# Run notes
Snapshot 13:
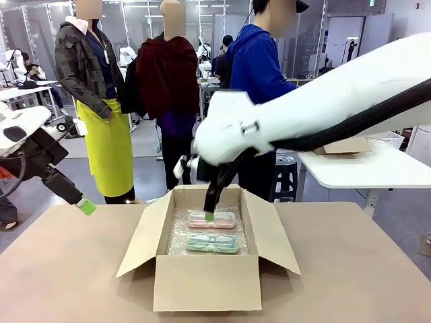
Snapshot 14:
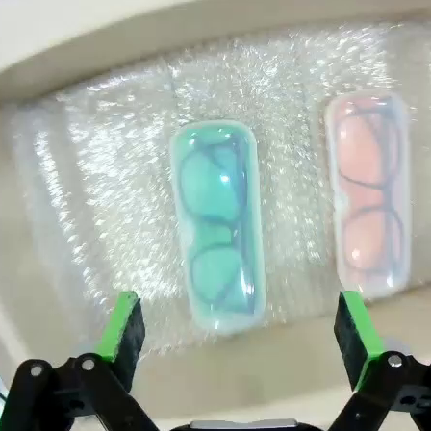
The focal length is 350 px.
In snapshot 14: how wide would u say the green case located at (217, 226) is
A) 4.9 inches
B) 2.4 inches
B
